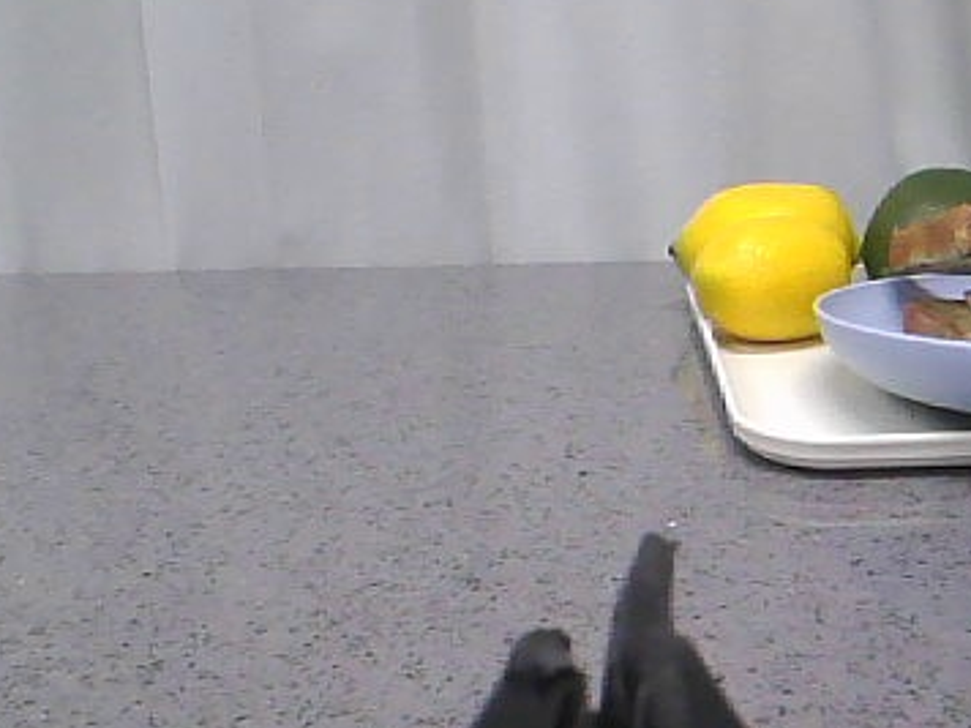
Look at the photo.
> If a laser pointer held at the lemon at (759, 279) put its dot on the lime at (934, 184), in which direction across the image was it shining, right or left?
Right.
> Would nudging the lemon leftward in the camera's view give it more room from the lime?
Yes.
